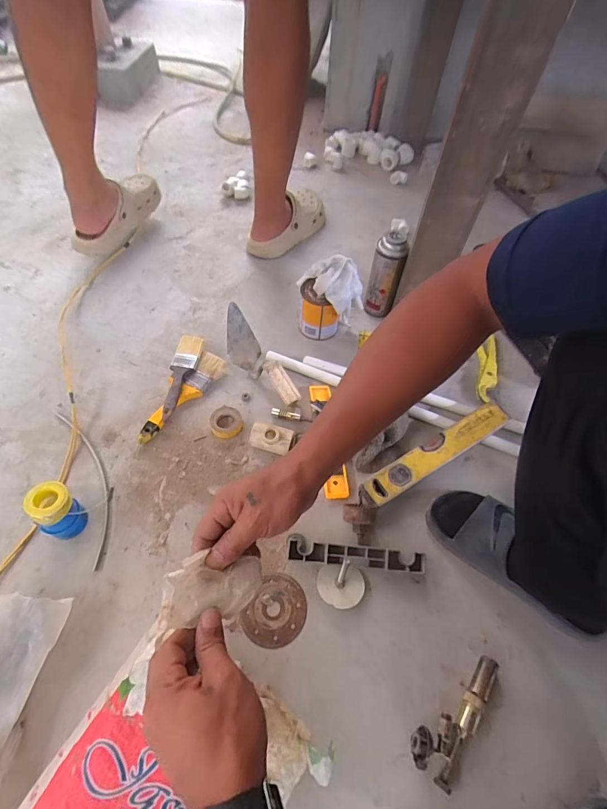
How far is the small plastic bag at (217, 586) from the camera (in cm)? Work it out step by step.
Edge pixels: (163, 589), (258, 589)
Actual span ≈ 8.3 cm
Span in the image = 258 - 163 = 95 px
Focal length ≈ 390 px
Distance from the camera = focal length * actual span / span in the image = 390 * 8.3 / 95 = 34.1 cm
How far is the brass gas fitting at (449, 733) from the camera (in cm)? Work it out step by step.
Edge pixels: (488, 656), (435, 784)
Actual span ≈ 16.9 cm
Span in the image = sqrt((488 - 435)^2 + (784 - 656)^2) = 139 px
Distance from the camera = focal length * actual span / span in the image = 390 * 16.9 / 139 = 47.4 cm
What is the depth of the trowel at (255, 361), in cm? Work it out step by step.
Edge pixels: (227, 309), (297, 405)
Actual span ≈ 22.6 cm
Span in the image = sqrt((297 - 227)^2 + (405 - 309)^2) = 119 px
Distance from the camera = focal length * actual span / span in the image = 390 * 22.6 / 119 = 74.1 cm
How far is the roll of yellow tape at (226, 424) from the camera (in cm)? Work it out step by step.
Edge pixels: (209, 423), (243, 423)
Actual span ≈ 6.1 cm
Span in the image = 243 - 209 = 34 px
Distance from the camera = focal length * actual span / span in the image = 390 * 6.1 / 34 = 70.0 cm
